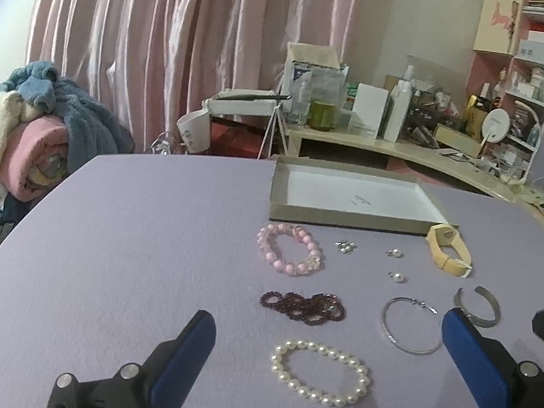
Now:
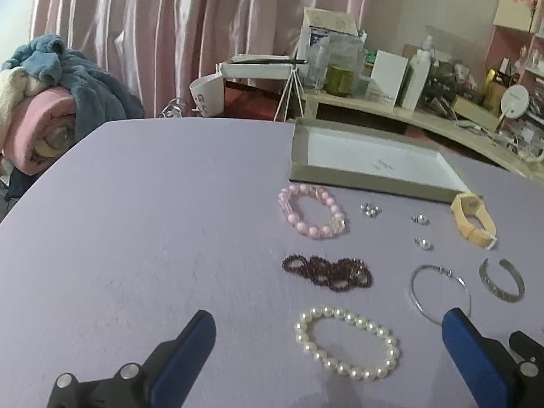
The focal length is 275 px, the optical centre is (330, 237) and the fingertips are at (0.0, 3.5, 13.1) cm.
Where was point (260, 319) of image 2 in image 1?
[238, 351]
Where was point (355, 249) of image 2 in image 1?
[329, 284]
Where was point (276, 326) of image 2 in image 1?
[252, 357]
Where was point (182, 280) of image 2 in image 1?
[164, 315]
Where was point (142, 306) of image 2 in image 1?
[128, 340]
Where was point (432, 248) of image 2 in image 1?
[405, 280]
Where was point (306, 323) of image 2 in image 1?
[281, 354]
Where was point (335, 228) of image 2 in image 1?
[310, 265]
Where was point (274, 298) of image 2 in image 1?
[251, 331]
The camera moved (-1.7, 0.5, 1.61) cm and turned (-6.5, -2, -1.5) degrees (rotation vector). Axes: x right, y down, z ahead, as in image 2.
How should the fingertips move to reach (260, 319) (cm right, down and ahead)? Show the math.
Same point in image 1: (238, 351)
Lens distortion: too large to triangulate
Depth ~ 19.6 cm
Right of the camera ~ -5.2 cm
Down from the camera ~ 6.2 cm
Offset = (right, down, depth) - fingertips = (-5.2, 6.2, 19.6) - (0.0, 3.5, 13.1) = (-5.2, 2.7, 6.5) cm
Would the fingertips close on that exact spot? no
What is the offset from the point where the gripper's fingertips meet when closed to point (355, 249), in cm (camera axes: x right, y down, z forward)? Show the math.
Same point in image 1: (329, 284)
Lens distortion: small
Corrected for the turn = (329, 284) rotated by (6.5, 2, 1.5) degrees = (338, 252)
Parallax in x = 338 - 355 = -17 px
Pixels from centre = 338 - 330 = 8 px
Depth = (focal length * move right - pixels from centre * move ahead) / parallax = (275 * (-1.7) - 8 * 1.61) / (-17) = (-467.5 - 12.88) / (-17) = -480.38 / (-17) = 28.3 cm
Right of the camera = (x - centre x) * depth / focal length = (355 - 330) * 28.3 / 275 = 2.6 cm
Down from the camera = (y - centre y) * depth / focal length = (249 - 237) * 28.3 / 275 = 1.2 cm
Offset = (right, down, depth) - fingertips = (2.6, 1.2, 28.3) - (0.0, 3.5, 13.1) = (2.6, -2.3, 15.2) cm
Would the fingertips close on that exact spot? no
